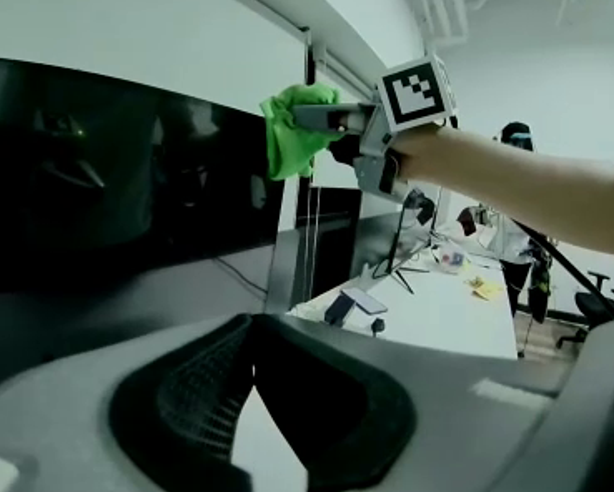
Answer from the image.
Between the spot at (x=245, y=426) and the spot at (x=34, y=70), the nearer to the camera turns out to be the spot at (x=34, y=70).
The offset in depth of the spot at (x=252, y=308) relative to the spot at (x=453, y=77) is -70.0 inches.
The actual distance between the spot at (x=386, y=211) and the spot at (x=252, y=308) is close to 55.9 inches.
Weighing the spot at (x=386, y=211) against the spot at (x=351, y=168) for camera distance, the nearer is the spot at (x=351, y=168).
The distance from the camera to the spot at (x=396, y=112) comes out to 9.1 inches.
